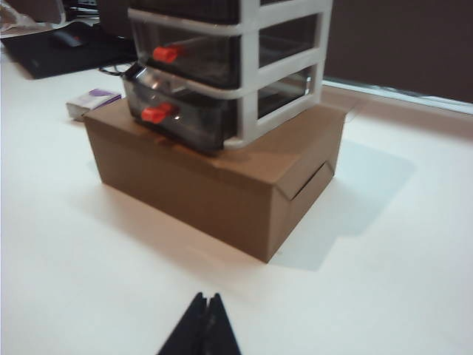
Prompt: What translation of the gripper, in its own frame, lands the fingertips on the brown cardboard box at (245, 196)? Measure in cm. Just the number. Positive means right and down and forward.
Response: (1.0, 7.9, 16.8)

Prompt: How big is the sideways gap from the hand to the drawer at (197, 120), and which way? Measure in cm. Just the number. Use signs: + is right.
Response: -3.0

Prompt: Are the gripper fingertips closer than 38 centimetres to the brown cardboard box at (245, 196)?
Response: Yep.

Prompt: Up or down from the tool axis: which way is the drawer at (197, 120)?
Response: down

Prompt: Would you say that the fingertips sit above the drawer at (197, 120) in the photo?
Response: Nope.

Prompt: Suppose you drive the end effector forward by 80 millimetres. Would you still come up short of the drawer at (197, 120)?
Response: Yep.

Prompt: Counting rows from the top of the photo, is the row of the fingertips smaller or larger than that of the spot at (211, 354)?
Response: Smaller.

